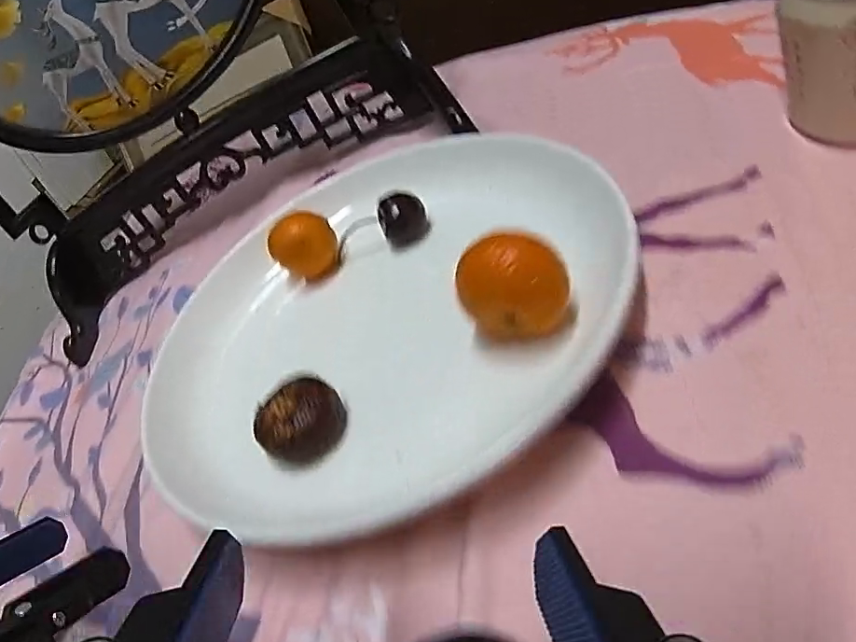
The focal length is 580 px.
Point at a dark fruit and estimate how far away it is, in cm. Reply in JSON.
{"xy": [305, 418], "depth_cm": 23.1}
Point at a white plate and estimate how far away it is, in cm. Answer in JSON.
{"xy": [439, 405], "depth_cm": 23.2}
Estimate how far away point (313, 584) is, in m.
0.212
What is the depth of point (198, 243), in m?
0.474
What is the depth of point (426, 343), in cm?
25.9
